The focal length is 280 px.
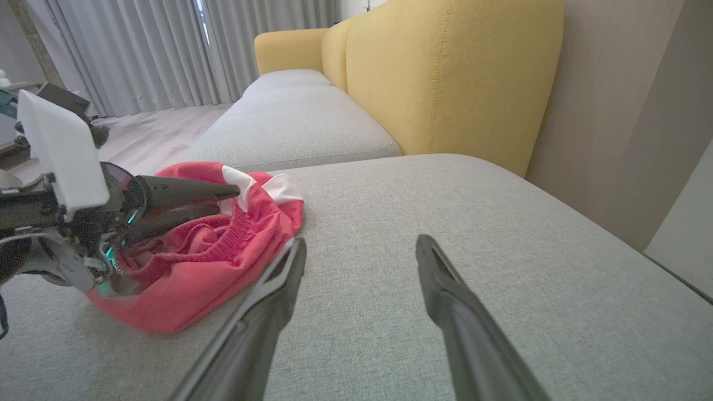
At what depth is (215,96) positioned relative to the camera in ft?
10.702

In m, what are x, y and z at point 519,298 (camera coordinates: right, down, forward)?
(0.132, 0.061, 0.220)

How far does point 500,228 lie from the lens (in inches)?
11.59

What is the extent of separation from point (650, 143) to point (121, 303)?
2.690 ft

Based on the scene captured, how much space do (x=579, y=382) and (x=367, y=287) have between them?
0.503 ft

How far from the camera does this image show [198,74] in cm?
311.2

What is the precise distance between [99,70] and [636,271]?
4.419 metres

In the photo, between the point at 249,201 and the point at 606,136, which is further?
the point at 606,136

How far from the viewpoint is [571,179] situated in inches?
24.29

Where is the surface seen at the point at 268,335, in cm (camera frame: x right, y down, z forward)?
(-2.4, 3.1, 7.6)

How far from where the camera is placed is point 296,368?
7.09 inches

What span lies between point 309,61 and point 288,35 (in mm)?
283

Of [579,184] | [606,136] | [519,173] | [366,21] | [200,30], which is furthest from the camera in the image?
[200,30]

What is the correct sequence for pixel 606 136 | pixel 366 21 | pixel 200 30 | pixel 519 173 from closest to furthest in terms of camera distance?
1. pixel 606 136
2. pixel 519 173
3. pixel 366 21
4. pixel 200 30

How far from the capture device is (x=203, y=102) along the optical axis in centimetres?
326.1

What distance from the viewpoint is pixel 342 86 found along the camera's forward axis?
1605 millimetres

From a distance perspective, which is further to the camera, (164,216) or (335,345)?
(164,216)

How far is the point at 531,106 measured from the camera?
0.607m

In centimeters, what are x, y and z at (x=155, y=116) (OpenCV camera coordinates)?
(-218.4, -116.0, 292.4)

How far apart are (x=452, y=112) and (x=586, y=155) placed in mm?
301

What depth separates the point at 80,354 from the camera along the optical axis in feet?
0.610

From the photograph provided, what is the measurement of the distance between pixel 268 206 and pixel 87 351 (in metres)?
0.167

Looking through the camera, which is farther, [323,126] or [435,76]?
[323,126]
